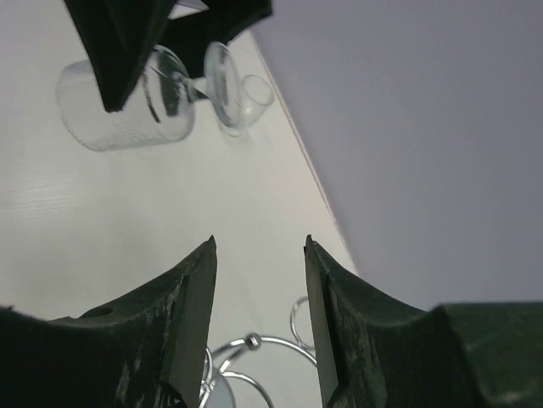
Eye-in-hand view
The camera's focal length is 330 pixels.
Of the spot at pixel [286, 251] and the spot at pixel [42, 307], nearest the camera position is the spot at pixel [42, 307].
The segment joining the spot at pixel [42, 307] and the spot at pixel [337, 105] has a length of 61.5 centimetres.
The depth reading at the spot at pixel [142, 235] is 49.2 centimetres.
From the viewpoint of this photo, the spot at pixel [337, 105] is 70.8 centimetres away.
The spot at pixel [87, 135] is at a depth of 23.2 centimetres.
